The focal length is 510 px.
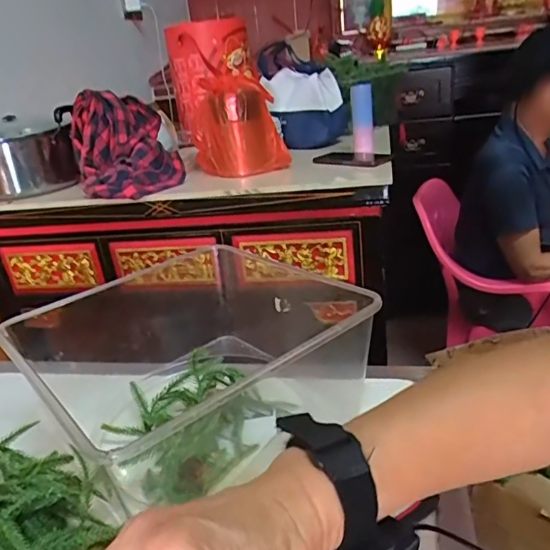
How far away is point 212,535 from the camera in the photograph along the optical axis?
0.20 m

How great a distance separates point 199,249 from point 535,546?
78.7cm

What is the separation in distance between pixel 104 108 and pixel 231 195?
37.8 centimetres

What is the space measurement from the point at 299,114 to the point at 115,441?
3.033ft

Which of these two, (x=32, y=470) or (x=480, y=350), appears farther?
(x=480, y=350)

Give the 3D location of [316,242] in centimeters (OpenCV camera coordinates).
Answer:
(8.6, -6.7, 103.9)

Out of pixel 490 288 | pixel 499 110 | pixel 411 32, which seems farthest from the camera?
pixel 411 32

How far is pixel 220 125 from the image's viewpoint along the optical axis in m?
1.03

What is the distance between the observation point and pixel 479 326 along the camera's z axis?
1.51m

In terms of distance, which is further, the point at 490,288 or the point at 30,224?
the point at 490,288

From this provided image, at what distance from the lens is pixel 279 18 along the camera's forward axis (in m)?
2.34

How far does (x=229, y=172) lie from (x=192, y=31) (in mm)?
557

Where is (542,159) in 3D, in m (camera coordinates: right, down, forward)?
(0.725, -0.314, 1.370)

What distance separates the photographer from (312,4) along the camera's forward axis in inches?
81.32

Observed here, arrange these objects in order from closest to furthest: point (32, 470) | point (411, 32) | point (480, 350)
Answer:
point (32, 470) < point (480, 350) < point (411, 32)

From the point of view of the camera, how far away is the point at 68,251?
1157mm

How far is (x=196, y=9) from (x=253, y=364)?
2257mm

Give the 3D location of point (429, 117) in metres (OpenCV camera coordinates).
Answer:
(0.541, -0.554, 1.775)

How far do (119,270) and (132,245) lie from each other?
0.07 metres

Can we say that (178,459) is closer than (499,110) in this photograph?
Yes

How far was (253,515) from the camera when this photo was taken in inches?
8.74

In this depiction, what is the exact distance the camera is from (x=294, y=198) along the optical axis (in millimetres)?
980

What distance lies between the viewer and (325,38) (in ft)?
6.86
